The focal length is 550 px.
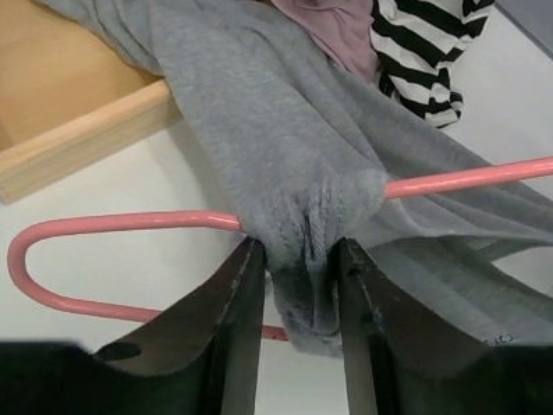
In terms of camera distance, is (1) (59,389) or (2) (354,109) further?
(2) (354,109)

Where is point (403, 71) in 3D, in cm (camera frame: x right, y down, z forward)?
(12.9, -13.9, 54.1)

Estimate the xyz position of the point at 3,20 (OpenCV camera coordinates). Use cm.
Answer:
(-26.6, -18.3, 53.6)

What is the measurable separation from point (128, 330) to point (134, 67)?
0.255 m

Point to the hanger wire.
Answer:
(520, 169)

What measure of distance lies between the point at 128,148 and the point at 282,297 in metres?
0.380

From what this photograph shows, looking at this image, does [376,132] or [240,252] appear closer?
[240,252]

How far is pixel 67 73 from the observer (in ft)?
1.712

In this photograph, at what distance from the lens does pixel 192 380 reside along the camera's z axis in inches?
2.47

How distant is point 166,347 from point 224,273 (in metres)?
0.040

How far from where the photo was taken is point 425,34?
0.538 metres

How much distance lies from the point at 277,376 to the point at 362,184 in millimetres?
313

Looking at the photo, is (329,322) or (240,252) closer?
(240,252)

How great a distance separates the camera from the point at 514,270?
501mm

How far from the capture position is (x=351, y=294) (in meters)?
0.117

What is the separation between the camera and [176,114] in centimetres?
50.8

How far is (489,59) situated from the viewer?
0.621 metres

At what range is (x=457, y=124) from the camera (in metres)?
0.569
